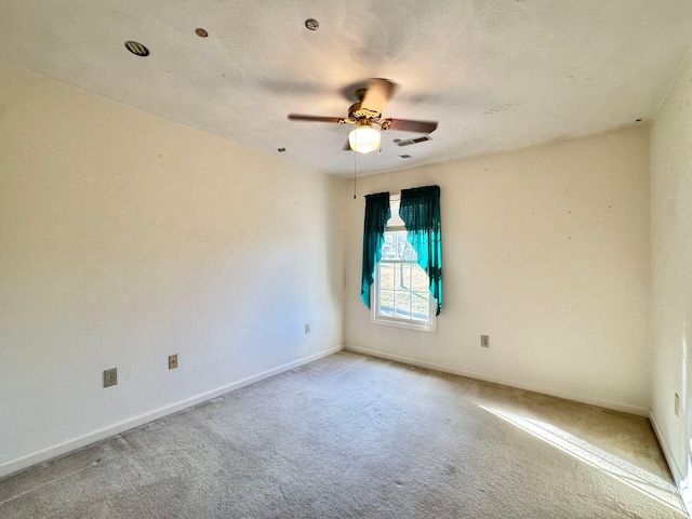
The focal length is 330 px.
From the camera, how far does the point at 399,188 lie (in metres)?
4.04

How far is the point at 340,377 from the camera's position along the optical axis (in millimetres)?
3477

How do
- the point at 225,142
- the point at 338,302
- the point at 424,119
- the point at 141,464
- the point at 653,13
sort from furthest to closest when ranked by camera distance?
the point at 338,302 → the point at 225,142 → the point at 424,119 → the point at 141,464 → the point at 653,13

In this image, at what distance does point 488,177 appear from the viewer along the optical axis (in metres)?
3.41

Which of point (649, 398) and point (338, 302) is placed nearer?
point (649, 398)

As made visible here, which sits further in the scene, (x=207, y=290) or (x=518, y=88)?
(x=207, y=290)

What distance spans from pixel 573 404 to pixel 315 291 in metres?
2.84

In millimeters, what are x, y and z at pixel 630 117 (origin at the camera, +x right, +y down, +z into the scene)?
(2184, -1090, 2494)

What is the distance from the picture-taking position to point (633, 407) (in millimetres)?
2691

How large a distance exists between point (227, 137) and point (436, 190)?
225cm

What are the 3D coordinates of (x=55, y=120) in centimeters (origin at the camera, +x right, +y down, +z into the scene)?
(-188, -90, 211)

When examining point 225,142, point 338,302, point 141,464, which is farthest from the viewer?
point 338,302

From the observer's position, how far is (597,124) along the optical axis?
2.64m

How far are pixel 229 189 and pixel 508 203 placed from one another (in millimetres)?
2770

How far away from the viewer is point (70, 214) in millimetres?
2174

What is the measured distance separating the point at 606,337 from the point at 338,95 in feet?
9.72

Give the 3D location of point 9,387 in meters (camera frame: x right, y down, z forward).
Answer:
(-2.00, 0.76, 1.93)

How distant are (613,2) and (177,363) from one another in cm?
351

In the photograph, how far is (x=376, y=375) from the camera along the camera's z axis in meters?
3.54

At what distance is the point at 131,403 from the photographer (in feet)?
8.02

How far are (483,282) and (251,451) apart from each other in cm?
266

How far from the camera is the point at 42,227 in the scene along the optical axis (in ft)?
6.75

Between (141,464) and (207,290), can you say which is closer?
(141,464)
